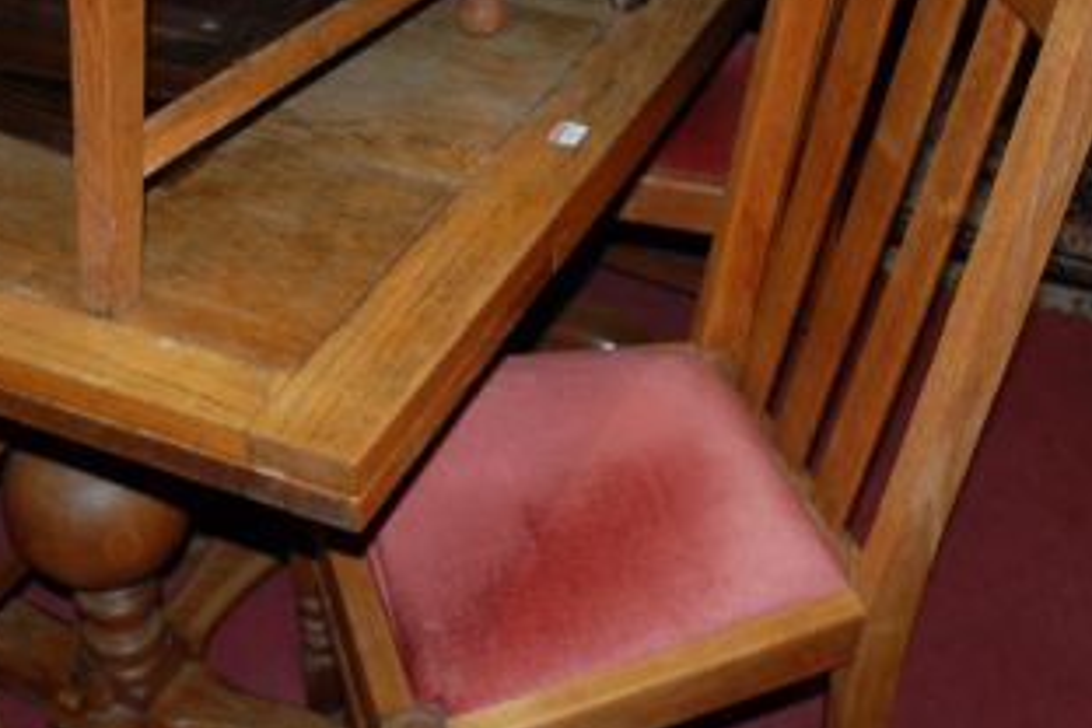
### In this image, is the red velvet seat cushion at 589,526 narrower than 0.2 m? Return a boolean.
false

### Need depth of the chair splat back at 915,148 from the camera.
1.85 m

